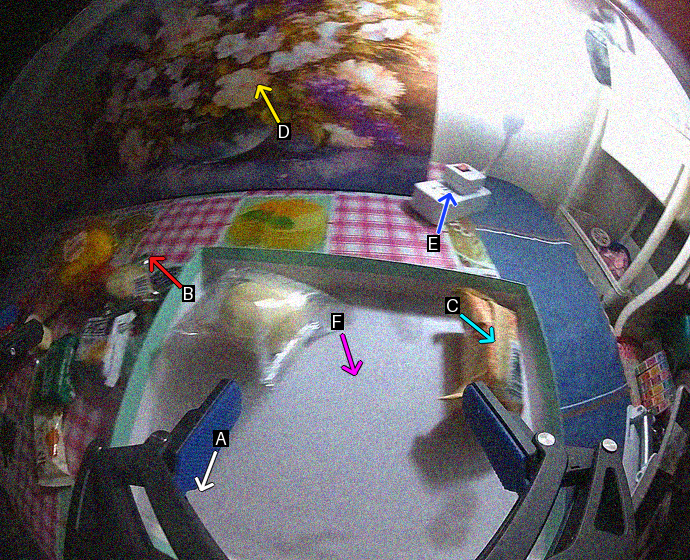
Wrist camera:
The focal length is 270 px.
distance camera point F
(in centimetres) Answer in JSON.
{"value_cm": 17.9}

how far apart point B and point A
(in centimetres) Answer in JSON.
{"value_cm": 25.0}

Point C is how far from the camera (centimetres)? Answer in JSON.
{"value_cm": 15.1}

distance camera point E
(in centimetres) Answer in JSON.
{"value_cm": 27.7}

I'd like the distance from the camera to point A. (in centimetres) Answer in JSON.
{"value_cm": 12.1}

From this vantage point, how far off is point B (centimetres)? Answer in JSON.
{"value_cm": 24.2}

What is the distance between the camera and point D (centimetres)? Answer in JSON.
{"value_cm": 23.1}

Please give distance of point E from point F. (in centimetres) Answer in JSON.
{"value_cm": 23.1}

